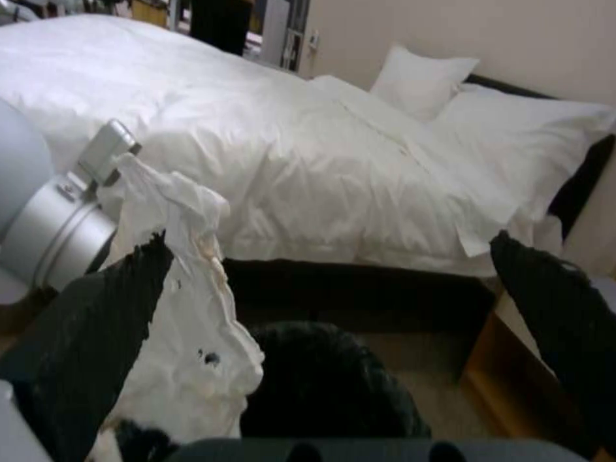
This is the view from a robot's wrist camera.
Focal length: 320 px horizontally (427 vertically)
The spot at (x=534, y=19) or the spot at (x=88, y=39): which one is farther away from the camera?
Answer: spot at (x=534, y=19)
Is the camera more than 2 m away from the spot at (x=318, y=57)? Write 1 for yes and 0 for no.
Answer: 1
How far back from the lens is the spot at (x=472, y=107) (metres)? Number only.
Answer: 1.48
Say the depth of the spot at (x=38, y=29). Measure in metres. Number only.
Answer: 0.89
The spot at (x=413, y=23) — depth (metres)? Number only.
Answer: 2.24
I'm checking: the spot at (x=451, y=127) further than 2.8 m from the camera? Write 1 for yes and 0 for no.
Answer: 0
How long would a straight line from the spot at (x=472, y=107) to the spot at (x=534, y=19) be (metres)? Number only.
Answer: 0.40
